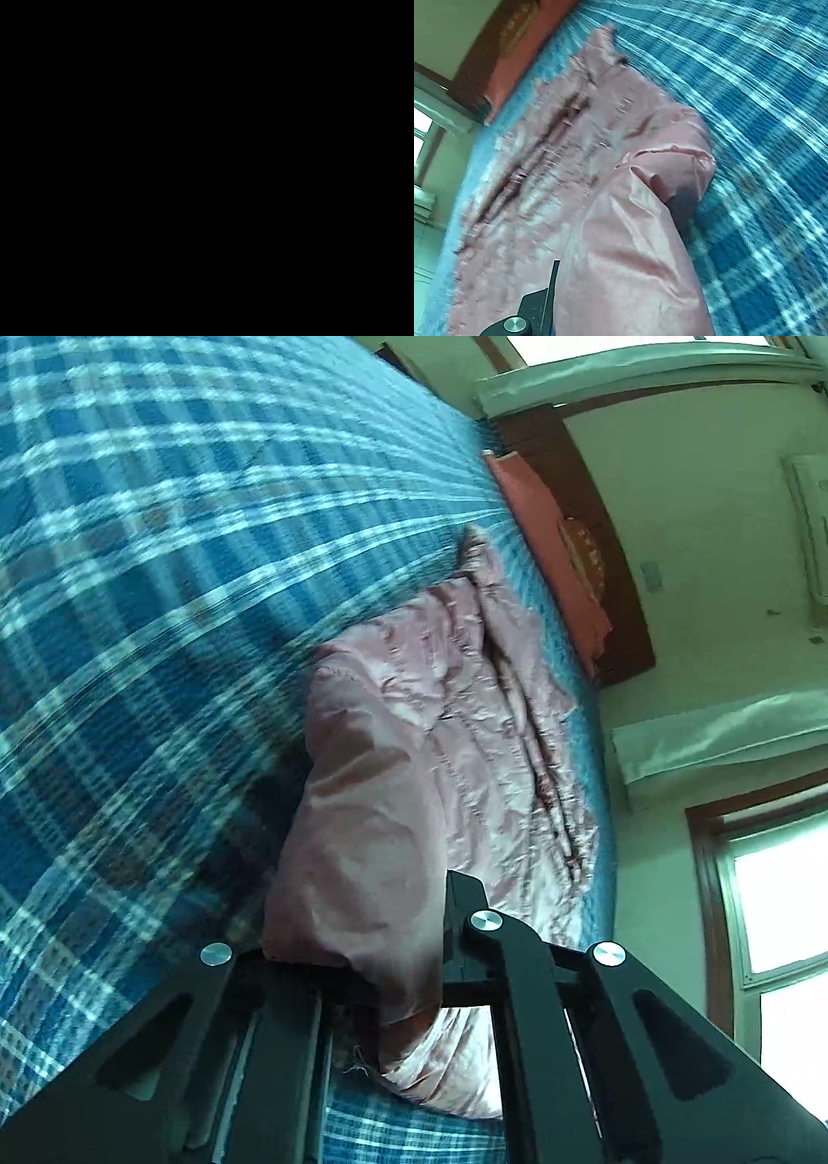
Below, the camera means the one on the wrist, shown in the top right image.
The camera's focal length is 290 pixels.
- range to the point at (720, 263): 0.155 metres.
- nearer item, the point at (812, 196) vs the point at (540, 68): The point at (812, 196).
- lens-to-point at (810, 205) distance: 0.128 metres.
